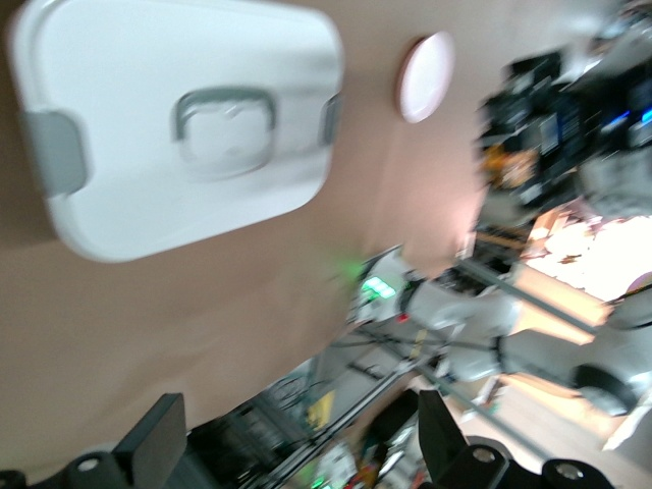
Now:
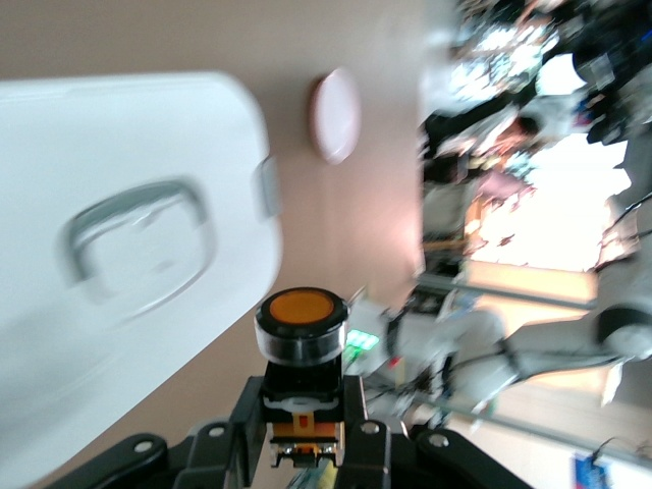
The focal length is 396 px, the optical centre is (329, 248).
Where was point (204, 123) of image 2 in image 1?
[296, 51]
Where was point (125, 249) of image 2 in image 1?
[213, 128]
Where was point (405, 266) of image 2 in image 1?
[451, 243]
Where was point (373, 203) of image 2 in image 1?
[436, 171]
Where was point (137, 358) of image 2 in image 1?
[198, 209]
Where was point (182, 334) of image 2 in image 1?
[233, 207]
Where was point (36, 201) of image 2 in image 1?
[167, 75]
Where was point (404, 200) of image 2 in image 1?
[471, 180]
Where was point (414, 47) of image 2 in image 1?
[536, 29]
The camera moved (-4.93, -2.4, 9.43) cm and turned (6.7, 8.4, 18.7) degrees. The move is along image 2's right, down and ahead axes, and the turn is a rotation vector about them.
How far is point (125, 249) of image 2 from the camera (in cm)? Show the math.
Same point in image 1: (213, 128)
Lens distortion: small
Corrected for the turn = (213, 128) rotated by (-6.7, -8.4, -18.7) degrees = (124, 225)
Parallax in y = 225 - 249 = -24 px
Pixels from centre = 225 - 248 = -23 px
Depth = (focal length * move down - pixels from centre * move ahead) / parallax = (396 * (-2.4) - (-23) * 9.43) / (-24) = (-950.4 - (-216.89)) / (-24) = -733.51 / (-24) = 30.6 cm
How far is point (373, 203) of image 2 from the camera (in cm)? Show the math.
Same point in image 1: (436, 171)
Lens distortion: small
Corrected for the turn = (436, 171) rotated by (-6.7, -8.4, -18.7) degrees = (354, 199)
Parallax in x = 354 - 373 = -19 px
Pixels from centre = 354 - 329 = 25 px
Depth = (focal length * move right - pixels from centre * move ahead) / parallax = (396 * (-4.93) - 25 * 9.43) / (-19) = (-1952.28 - 235.75) / (-19) = -2188.03 / (-19) = 115.2 cm
